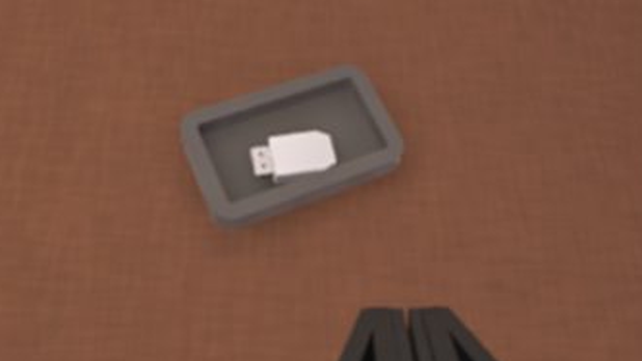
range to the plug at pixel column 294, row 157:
30cm
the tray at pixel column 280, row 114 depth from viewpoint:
32cm
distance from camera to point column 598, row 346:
29cm
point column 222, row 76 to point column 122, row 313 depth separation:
6cm
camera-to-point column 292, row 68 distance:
34cm
